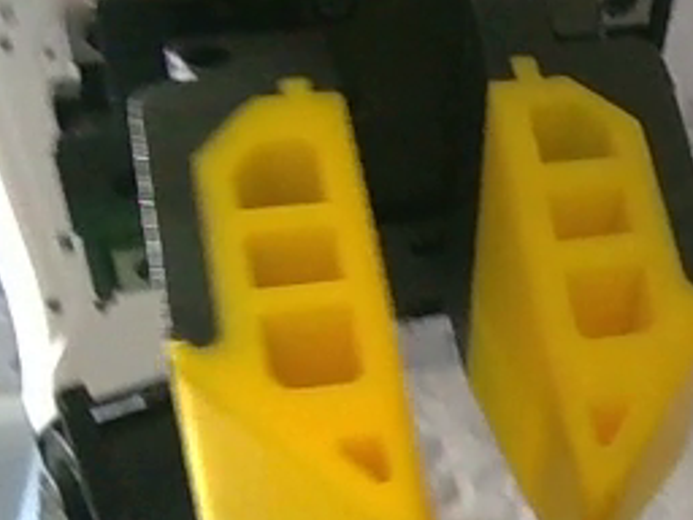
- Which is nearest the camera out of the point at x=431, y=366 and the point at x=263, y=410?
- The point at x=263, y=410
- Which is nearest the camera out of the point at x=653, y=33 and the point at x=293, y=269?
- The point at x=293, y=269
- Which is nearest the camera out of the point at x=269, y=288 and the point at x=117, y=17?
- The point at x=269, y=288
